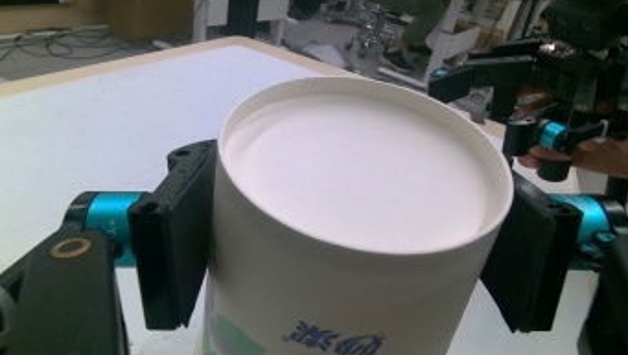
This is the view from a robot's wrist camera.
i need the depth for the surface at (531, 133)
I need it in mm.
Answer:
Depth: 240 mm.
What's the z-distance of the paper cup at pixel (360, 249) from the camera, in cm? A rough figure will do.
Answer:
Somewhere near 6 cm.
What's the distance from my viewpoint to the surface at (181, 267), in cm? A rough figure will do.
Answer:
Somewhere near 8 cm.
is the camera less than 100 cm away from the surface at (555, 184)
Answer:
yes
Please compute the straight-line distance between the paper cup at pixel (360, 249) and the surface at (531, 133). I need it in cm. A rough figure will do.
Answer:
About 22 cm.
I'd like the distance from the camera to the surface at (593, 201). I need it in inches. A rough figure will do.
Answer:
About 3 in.
